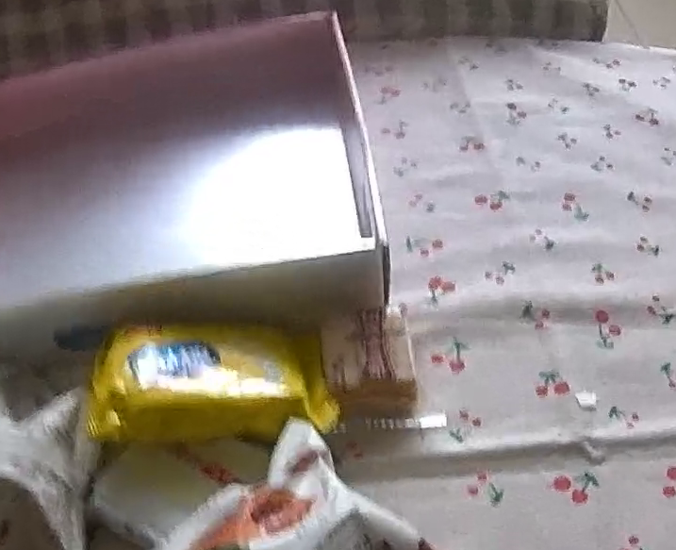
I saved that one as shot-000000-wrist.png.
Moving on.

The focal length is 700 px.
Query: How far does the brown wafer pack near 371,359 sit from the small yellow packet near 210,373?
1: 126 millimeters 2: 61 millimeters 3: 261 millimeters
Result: 2
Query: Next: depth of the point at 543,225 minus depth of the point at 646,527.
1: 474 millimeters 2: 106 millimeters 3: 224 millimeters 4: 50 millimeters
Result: 2
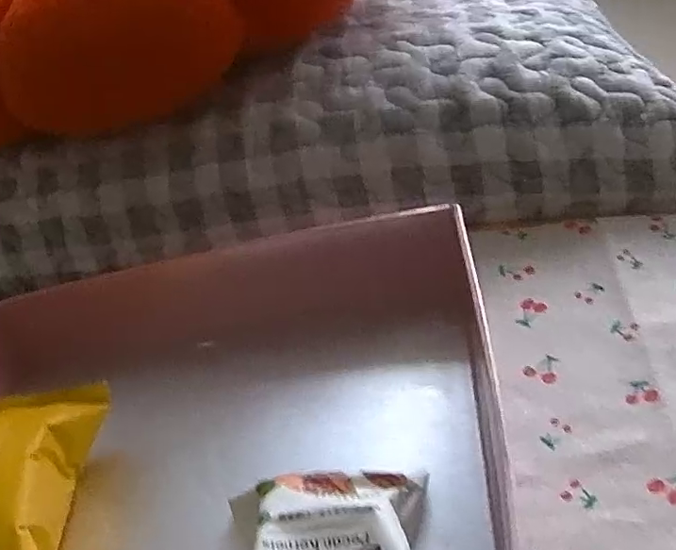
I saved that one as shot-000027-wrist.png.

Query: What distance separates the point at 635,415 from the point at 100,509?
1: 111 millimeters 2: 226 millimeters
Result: 2
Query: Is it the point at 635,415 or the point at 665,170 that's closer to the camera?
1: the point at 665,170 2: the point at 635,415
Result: 2
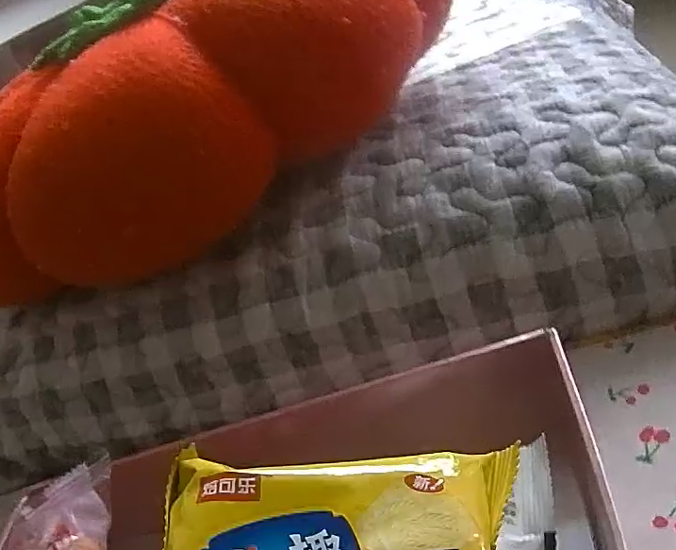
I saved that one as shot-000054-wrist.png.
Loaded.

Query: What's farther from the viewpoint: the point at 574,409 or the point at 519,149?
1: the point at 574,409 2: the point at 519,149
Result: 2
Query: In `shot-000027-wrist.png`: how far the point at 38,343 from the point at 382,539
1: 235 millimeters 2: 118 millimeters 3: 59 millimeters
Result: 1
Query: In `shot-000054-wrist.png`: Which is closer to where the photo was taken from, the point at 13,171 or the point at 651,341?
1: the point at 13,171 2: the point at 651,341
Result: 2
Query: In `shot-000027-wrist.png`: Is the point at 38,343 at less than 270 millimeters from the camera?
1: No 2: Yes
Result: 1
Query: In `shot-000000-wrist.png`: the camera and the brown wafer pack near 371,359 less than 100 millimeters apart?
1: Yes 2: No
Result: 2
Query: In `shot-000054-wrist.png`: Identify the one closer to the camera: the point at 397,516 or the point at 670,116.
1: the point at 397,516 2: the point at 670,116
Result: 1
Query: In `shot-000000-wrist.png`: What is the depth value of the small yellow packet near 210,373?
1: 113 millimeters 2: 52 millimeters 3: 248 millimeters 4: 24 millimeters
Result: 3
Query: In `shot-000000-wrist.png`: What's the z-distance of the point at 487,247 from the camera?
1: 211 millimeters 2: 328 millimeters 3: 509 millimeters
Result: 2
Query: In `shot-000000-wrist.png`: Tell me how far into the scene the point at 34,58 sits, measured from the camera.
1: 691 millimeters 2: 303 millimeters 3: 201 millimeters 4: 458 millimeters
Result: 4
